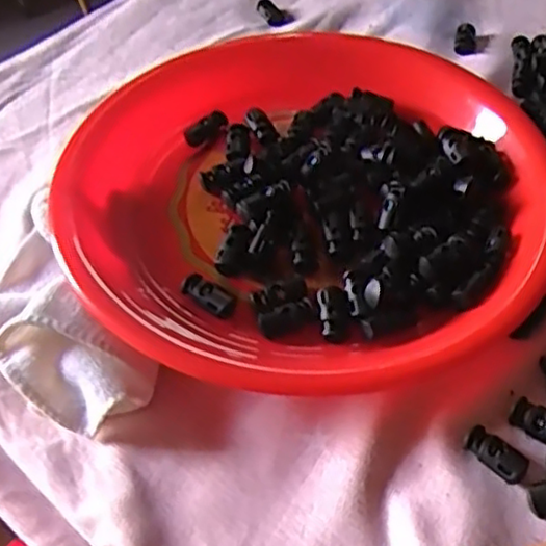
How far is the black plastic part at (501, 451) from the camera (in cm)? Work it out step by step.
Opposite edges: (469, 432), (525, 476)
Actual span ≈ 3.0 cm
Span in the image = √((525 − 469)² + (476 − 432)²) = 71 px
Focal length ≈ 720 px
Distance from the camera = focal length × actual span / span in the image = 720 × 3.0 / 71 = 30.4 cm
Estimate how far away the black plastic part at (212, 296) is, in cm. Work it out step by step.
Opposite edges: (184, 280), (234, 311)
Actual span ≈ 2.8 cm
Span in the image = √((234 − 184)² + (311 − 280)²) = 59 px
Distance from the camera = focal length × actual span / span in the image = 720 × 2.8 / 59 = 34.2 cm
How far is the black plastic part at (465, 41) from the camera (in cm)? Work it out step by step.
Opposite edges: (465, 22), (465, 56)
Actual span ≈ 2.3 cm
Span in the image = 56 − 22 = 34 px
Distance from the camera = focal length × actual span / span in the image = 720 × 2.3 / 34 = 48.7 cm
